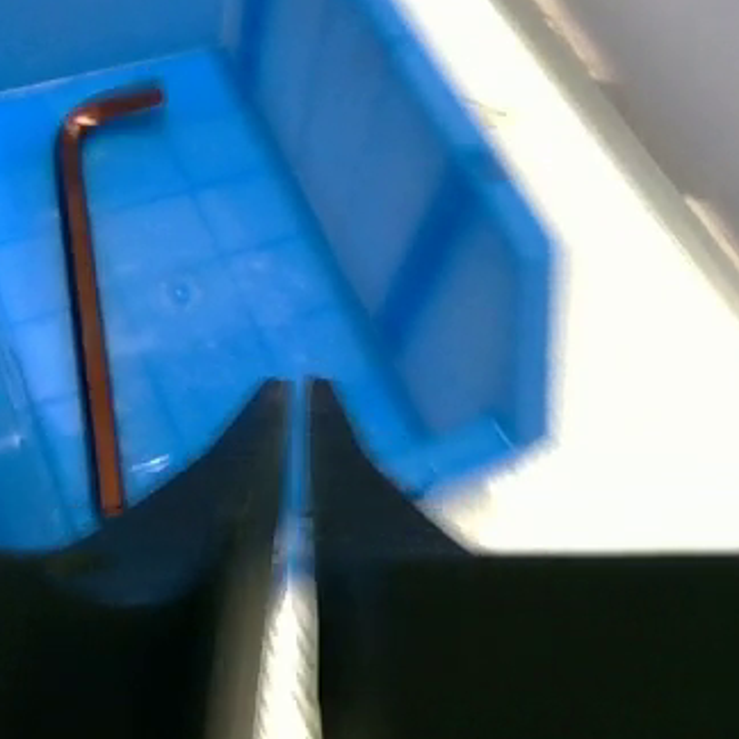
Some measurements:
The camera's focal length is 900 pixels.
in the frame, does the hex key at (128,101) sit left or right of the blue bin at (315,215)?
left
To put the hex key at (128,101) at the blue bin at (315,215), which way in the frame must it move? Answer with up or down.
down
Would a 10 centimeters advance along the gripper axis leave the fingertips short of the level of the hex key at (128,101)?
Yes.
